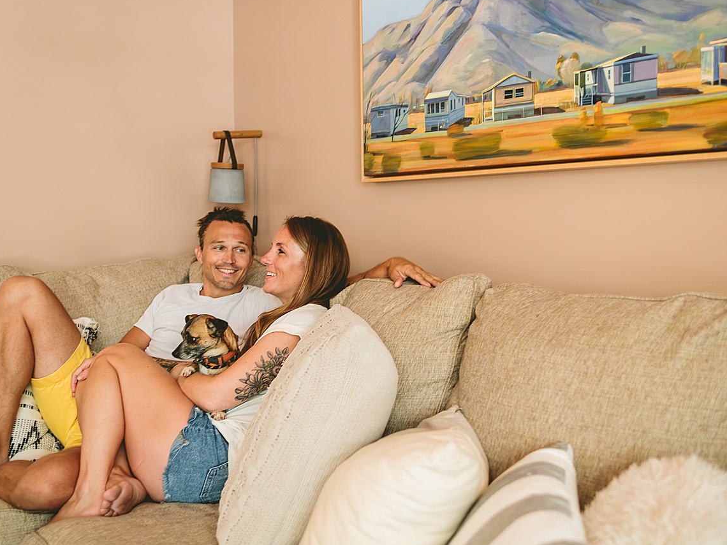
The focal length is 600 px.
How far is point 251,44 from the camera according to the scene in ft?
9.91

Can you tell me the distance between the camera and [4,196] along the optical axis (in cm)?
248

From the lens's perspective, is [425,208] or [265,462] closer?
[265,462]

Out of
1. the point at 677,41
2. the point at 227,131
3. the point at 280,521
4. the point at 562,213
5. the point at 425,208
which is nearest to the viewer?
the point at 280,521

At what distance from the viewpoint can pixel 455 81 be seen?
1.99 m

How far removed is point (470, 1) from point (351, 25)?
0.65 metres

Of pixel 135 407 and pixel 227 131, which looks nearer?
pixel 135 407

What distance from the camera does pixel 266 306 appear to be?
2224 mm

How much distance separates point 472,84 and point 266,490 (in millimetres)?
1407

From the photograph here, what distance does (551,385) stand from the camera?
1164 millimetres

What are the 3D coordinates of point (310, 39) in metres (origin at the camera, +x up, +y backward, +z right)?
(1.03, -2.64, -0.24)

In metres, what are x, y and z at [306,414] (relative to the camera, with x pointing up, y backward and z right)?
(-0.27, -1.15, -0.11)

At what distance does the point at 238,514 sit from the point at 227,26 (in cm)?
268

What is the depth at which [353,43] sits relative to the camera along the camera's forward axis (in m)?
2.43

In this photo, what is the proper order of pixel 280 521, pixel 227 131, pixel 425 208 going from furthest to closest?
pixel 227 131
pixel 425 208
pixel 280 521

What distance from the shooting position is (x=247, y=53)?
305 cm

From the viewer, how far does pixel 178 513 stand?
57.1 inches

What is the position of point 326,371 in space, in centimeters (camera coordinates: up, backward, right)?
(-20, -117, -7)

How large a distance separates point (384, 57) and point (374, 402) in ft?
4.88

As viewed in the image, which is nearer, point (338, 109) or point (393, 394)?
point (393, 394)

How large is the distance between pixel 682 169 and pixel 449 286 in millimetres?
654

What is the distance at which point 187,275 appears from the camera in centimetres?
251

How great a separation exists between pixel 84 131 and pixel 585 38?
2.14 metres
